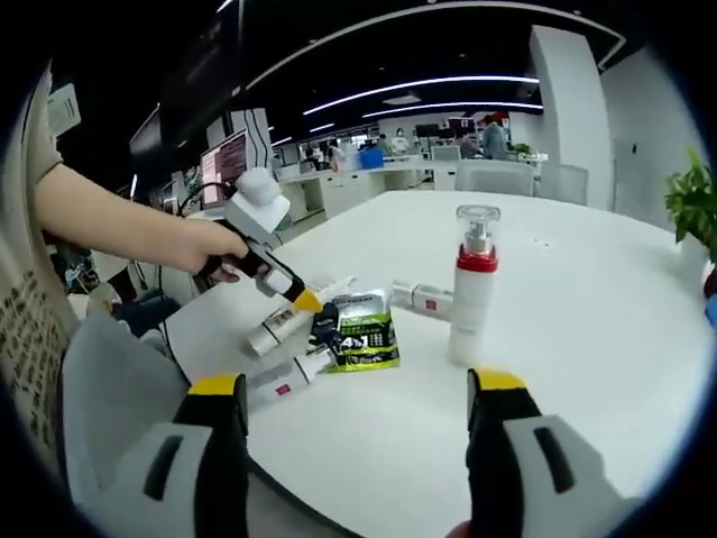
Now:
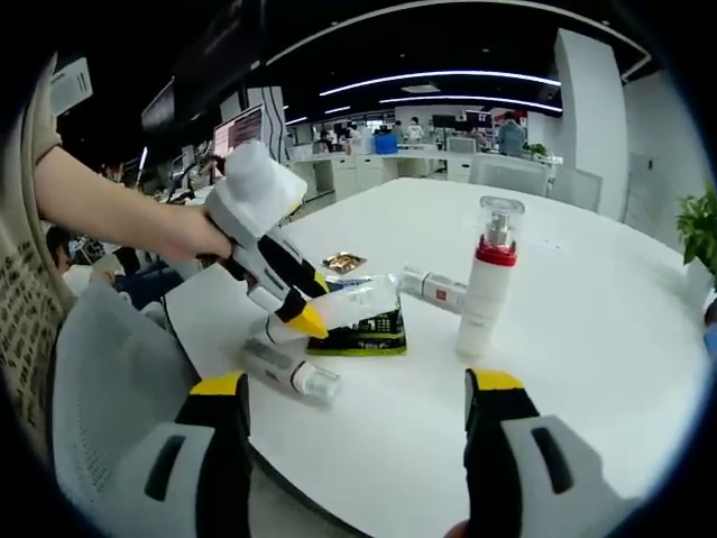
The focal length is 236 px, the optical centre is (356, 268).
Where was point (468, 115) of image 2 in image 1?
[451, 122]
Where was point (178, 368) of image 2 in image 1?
[180, 393]
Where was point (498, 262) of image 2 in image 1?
[479, 269]
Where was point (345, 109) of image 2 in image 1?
[329, 126]
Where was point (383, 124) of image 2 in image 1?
[367, 138]
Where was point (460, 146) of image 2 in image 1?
[445, 154]
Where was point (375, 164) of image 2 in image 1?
[362, 180]
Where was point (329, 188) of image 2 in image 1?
[318, 206]
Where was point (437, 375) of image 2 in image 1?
[430, 384]
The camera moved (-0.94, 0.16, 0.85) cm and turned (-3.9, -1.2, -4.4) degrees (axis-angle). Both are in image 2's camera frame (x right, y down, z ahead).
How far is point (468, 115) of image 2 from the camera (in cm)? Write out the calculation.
Match in image 1: (451, 122)
Lens distortion: too large to triangulate
Depth by eye ≈ 359.7 cm
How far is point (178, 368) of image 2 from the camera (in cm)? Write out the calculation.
Match in image 1: (180, 393)
Lens distortion: too large to triangulate
Depth by eye ≈ 23.7 cm
